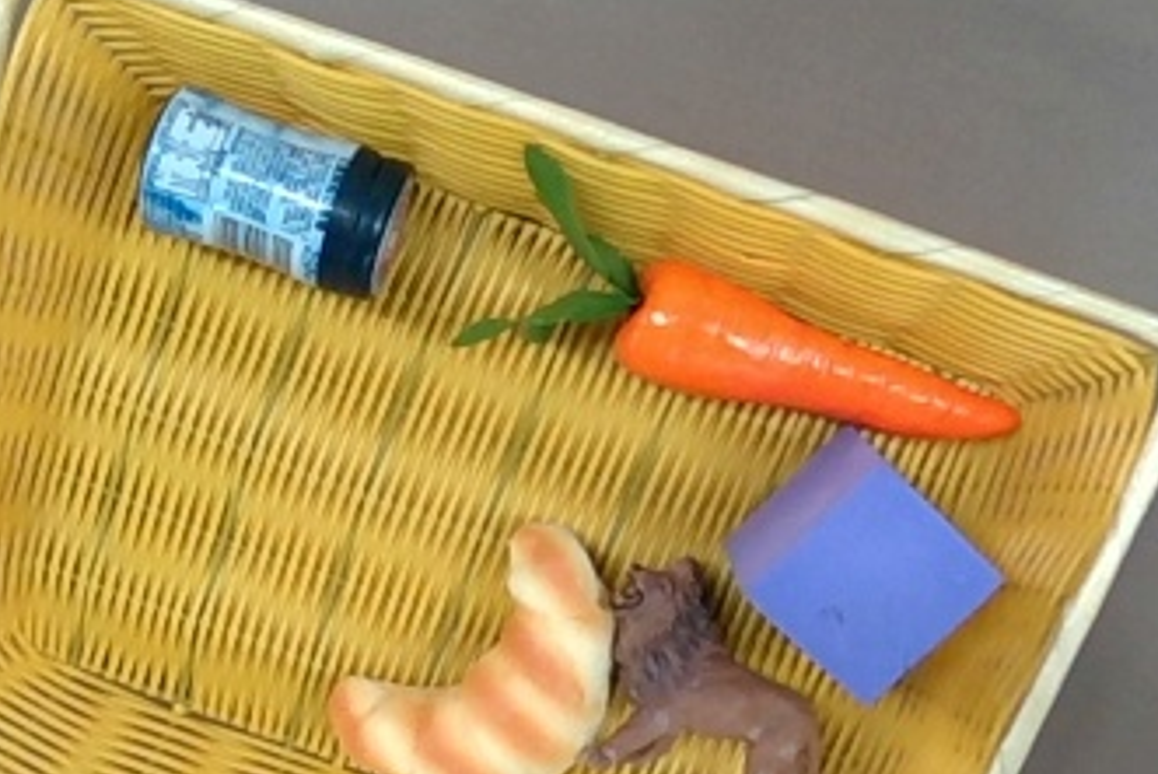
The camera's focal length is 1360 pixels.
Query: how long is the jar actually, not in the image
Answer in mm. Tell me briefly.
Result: I'd say 82 mm.
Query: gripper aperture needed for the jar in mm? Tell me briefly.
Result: 46 mm
